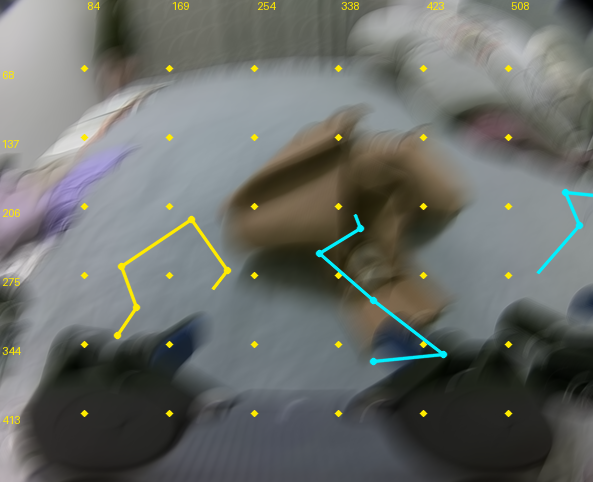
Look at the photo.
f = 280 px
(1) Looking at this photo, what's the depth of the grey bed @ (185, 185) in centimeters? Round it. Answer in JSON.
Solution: {"value_cm": 39}
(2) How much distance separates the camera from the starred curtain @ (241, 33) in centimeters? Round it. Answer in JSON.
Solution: {"value_cm": 164}
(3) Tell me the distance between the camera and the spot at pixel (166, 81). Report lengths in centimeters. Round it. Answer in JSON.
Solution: {"value_cm": 118}
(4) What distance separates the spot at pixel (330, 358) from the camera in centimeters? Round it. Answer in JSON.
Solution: {"value_cm": 21}
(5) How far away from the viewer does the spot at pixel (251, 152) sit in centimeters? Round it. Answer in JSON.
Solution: {"value_cm": 45}
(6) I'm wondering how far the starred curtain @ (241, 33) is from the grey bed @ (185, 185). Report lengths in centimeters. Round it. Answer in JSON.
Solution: {"value_cm": 208}
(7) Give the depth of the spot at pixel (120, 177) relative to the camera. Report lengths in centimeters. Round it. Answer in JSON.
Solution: {"value_cm": 45}
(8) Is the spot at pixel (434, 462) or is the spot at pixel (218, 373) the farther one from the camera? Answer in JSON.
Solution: {"value": "spot at pixel (218, 373)"}
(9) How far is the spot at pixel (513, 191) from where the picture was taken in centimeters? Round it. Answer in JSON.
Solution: {"value_cm": 36}
